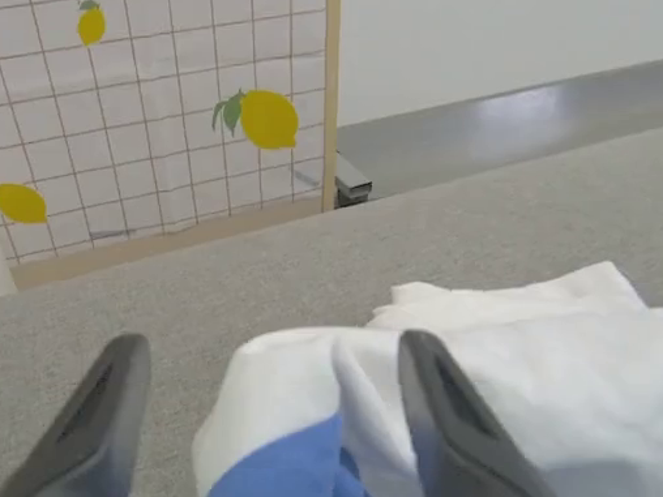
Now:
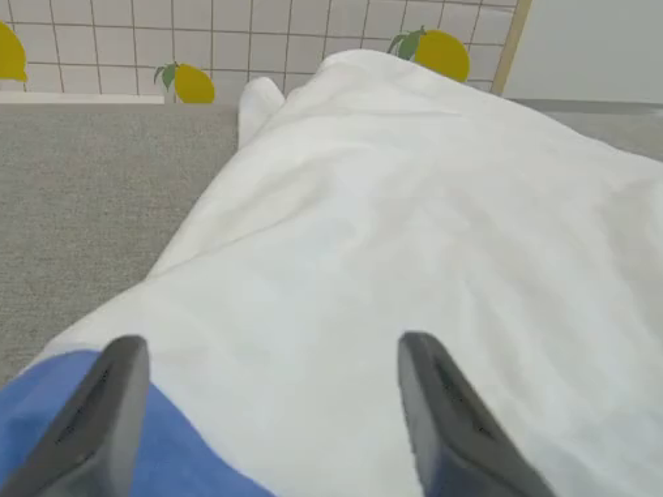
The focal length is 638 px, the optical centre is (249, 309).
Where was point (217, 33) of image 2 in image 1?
[29, 145]
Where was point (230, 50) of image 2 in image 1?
[49, 158]
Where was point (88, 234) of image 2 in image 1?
out of view
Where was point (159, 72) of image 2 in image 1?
out of view
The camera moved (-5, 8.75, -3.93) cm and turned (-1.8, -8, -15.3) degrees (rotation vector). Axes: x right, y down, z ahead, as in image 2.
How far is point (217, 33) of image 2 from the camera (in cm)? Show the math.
Same point in image 1: (29, 145)
Lens distortion: small
Without the rotation = (29, 145) rotated by (1.8, 8, 15.3) degrees = (174, 90)
Shift in y = 90 − 33 = 57 px
Pixels from centre = 90 − 309 = -219 px
Depth = (focal length × move down − pixels from centre × move ahead) / shift = (638 × 8.75 − (-219) × (-3.93)) / 57 = (5582.5 − 860.67) / 57 = 4721.83 / 57 = 82.8 cm
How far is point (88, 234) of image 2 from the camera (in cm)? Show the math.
Same point in image 1: out of view, so can't triangulate
Depth by eye ≈ 25.4 cm
